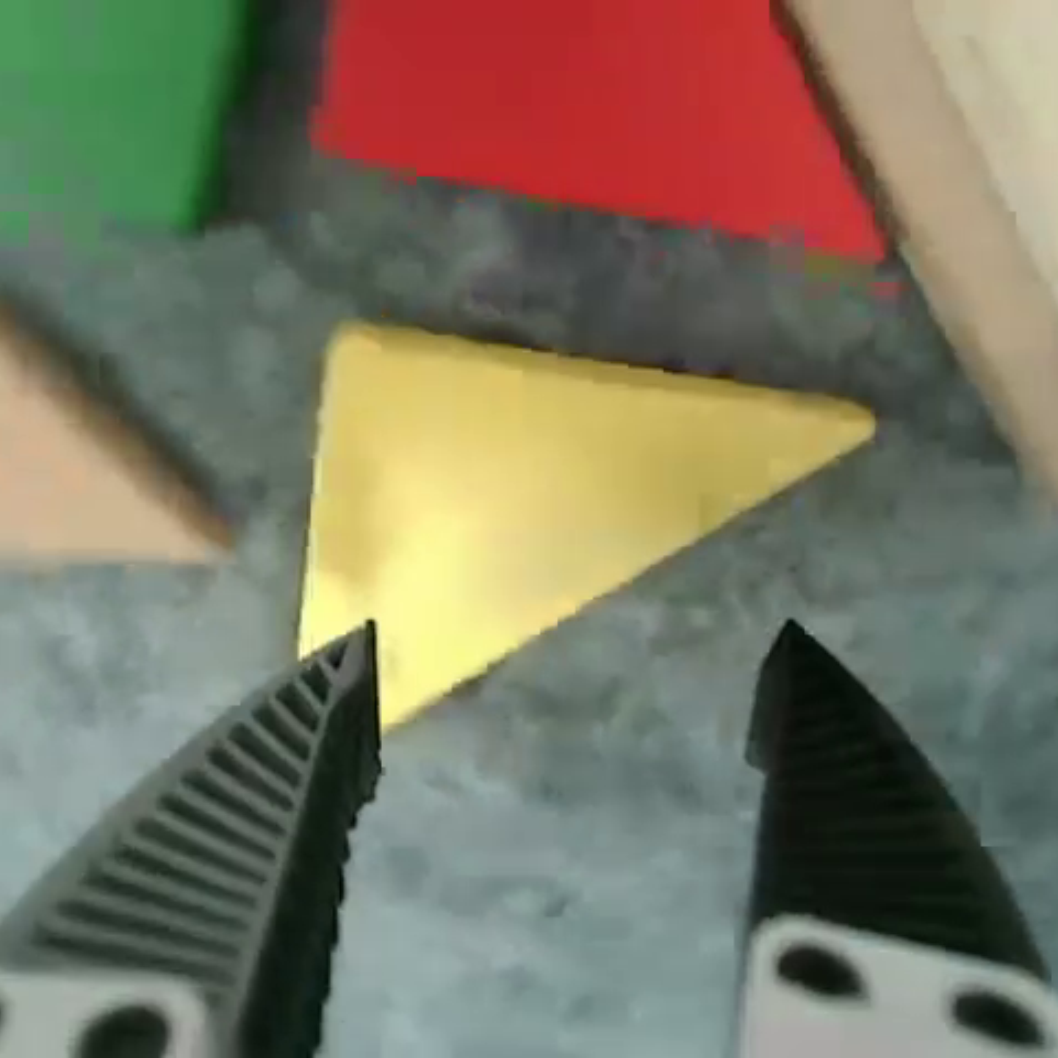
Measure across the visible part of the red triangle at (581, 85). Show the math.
Actual size ≈ 5.7 cm
Edge pixels: (331, 39), (831, 132)
Size in pixels = √((831 − 331)² + (132 − 39)²) = 509 px
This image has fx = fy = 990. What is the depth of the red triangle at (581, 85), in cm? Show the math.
Distance = focal length × actual size / size in pixels = 990 × 5.7 / 509 = 11.1 cm
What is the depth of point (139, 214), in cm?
11.7
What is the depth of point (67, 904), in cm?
8.2
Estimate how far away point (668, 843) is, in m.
0.16
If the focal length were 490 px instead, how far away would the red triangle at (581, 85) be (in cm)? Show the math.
Distance = focal length × actual size / size in pixels = 490 × 5.7 / 509 = 5.5 cm
